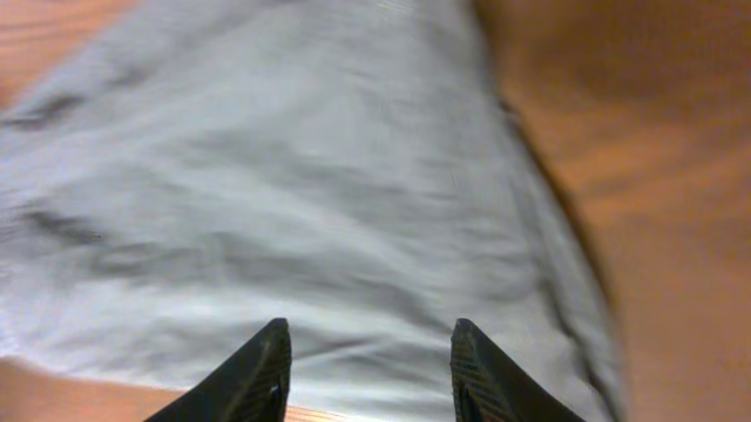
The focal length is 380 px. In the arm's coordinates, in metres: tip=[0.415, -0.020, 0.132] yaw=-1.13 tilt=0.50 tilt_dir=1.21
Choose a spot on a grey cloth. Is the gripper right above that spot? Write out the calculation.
Grey cloth: pixel (266, 168)
Going straight down, the gripper lands at: (457, 250)
Gap right in the picture ≈ -0.136 m
Gap up in the picture ≈ 0.049 m
Picture right, in the arm's axes = (cos(yaw), sin(yaw)) = (cos(-1.13), sin(-1.13)) = (0.427, -0.904)
Picture up, in the arm's axes = (-sin(yaw), cos(yaw)) = (0.904, 0.427)
Move = gap right × picture right + gap up × picture up = -0.136 × (0.427, -0.904) + 0.049 × (0.904, 0.427) = (-0.014, 0.144) m
New position = tip + move = (0.415, -0.020) + (-0.014, 0.144) = (0.401, 0.124) m
Distance to move = √((-0.014)² + 0.144²) = 0.145 m
Lined up (within 0.02 m)? 0.145 ≥ 0.02, so no
